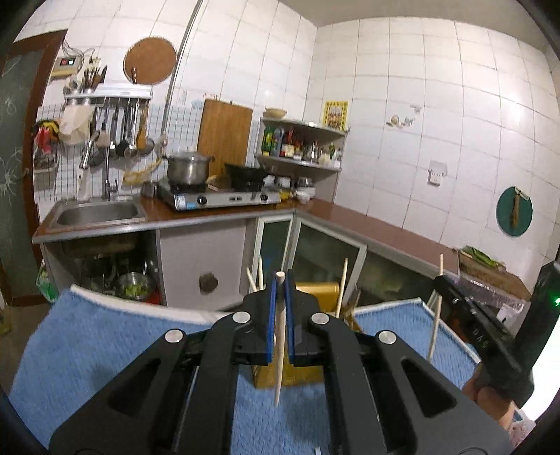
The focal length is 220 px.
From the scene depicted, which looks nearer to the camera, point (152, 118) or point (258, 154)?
point (152, 118)

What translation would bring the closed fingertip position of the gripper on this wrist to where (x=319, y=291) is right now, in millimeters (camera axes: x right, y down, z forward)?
(63, 71, 192)

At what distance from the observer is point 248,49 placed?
1331 millimetres

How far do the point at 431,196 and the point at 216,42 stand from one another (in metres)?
1.949

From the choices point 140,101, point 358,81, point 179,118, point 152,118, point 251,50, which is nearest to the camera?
point 140,101

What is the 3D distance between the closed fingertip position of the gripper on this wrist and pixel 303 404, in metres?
0.288

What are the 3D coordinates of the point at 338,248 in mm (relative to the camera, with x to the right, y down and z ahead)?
(358, 151, 1271)

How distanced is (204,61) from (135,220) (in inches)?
47.45

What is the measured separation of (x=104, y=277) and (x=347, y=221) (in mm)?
1574

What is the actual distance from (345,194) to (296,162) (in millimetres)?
512

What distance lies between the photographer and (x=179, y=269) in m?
1.038

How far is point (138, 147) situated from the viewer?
1.027m

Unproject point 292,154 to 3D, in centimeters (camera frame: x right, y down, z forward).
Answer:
(10.6, -56.4, 170.9)

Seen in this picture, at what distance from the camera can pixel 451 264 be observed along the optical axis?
2.954ft

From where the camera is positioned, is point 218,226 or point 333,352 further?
point 218,226

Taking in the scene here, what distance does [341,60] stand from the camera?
5.220 ft

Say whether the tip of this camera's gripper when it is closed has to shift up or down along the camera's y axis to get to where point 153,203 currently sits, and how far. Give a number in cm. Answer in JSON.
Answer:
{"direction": "up", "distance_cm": 14.4}

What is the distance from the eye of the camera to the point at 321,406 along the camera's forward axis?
254 mm

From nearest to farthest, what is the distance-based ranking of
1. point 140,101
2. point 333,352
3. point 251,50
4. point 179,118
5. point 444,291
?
point 333,352, point 444,291, point 140,101, point 179,118, point 251,50

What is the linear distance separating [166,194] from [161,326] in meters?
0.841

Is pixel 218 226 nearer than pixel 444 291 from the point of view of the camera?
No

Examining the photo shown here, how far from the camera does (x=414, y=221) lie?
140.5cm

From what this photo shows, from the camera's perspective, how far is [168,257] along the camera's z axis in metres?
0.966

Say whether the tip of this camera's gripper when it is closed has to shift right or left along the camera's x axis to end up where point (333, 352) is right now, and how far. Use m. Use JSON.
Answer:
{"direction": "right", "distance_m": 0.017}

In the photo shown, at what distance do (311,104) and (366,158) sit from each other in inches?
32.27

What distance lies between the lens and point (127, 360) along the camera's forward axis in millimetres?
246

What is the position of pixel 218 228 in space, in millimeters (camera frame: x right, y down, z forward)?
(-333, 26, 1157)
